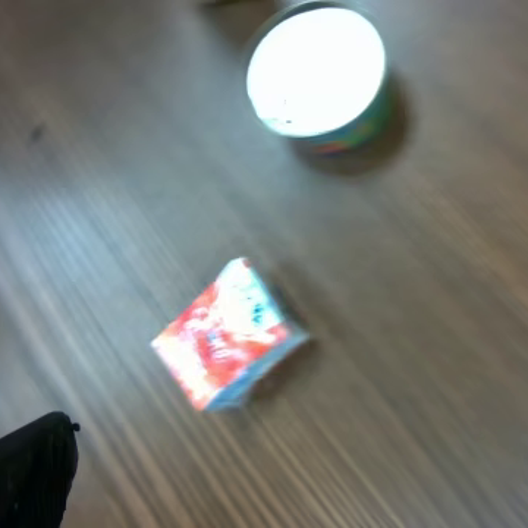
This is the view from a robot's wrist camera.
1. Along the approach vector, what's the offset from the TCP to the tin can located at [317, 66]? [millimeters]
199 millimeters along the approach axis.
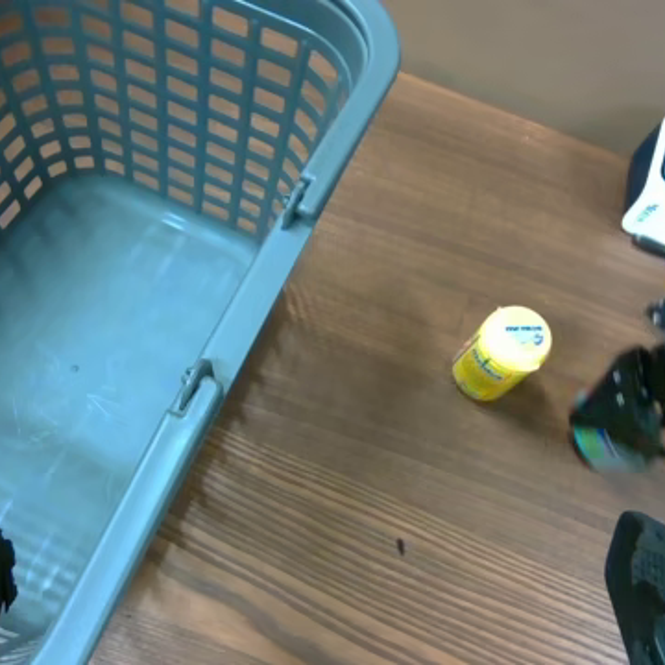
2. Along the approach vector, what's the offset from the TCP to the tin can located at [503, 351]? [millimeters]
356 millimeters along the approach axis.
